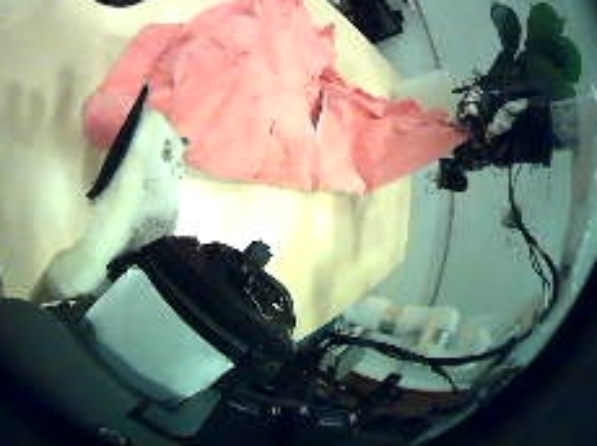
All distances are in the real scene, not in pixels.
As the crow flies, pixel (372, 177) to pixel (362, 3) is 1235 mm.
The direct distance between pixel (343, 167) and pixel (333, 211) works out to 92 mm.
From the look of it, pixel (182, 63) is 84 mm from the camera.
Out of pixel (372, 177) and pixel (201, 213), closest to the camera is pixel (201, 213).
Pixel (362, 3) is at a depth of 655 mm.
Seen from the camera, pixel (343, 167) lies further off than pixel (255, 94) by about 159 mm.
